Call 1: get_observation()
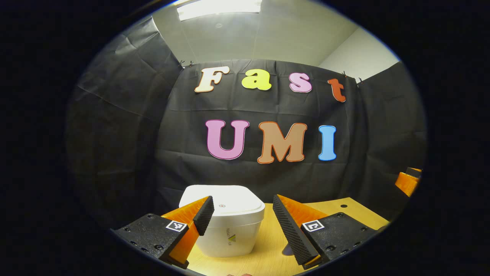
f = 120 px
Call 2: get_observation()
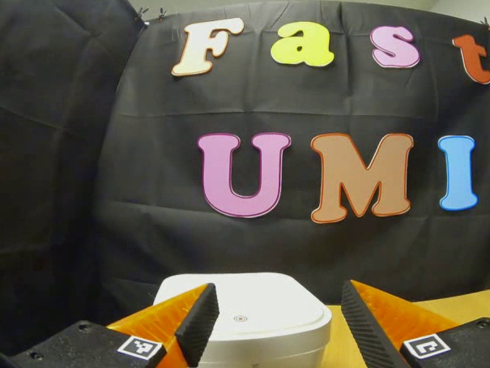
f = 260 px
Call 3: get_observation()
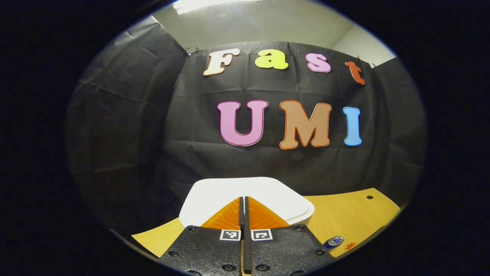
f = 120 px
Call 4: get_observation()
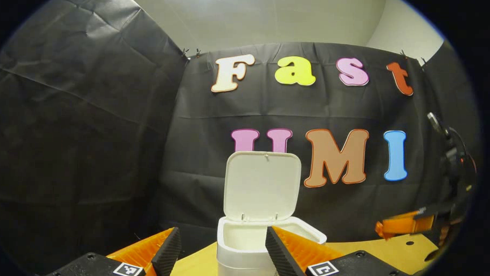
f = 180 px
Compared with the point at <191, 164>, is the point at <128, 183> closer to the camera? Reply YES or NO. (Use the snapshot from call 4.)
YES
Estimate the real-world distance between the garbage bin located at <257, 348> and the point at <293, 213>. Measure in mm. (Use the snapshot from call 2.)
roughly 550 mm
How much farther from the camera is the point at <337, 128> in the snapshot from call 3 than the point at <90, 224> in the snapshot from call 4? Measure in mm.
248 mm
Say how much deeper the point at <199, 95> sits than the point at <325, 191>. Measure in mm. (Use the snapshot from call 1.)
roughly 188 mm
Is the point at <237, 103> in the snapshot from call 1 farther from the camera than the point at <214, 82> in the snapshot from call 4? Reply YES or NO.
NO
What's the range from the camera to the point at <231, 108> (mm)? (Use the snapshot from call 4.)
roughly 900 mm
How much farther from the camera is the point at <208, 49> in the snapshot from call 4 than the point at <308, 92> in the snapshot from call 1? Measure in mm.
369 mm
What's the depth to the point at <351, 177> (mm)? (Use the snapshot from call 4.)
roughly 682 mm
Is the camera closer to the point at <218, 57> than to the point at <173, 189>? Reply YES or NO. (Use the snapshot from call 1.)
NO
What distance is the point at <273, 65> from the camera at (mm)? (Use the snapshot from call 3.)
roughly 639 mm
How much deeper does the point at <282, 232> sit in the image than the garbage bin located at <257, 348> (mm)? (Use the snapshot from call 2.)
roughly 526 mm
